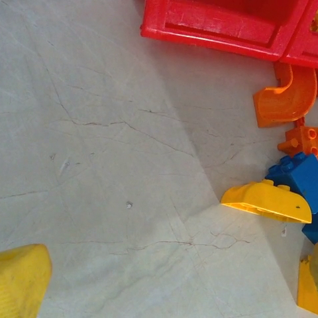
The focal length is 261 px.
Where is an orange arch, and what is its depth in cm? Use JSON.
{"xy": [288, 96], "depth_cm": 23.6}
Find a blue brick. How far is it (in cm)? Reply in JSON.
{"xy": [301, 179], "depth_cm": 20.2}
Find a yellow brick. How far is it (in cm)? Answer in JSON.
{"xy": [268, 199], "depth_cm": 18.7}
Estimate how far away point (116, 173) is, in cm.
18.5
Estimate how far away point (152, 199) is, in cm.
19.0
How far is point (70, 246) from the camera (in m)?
0.166
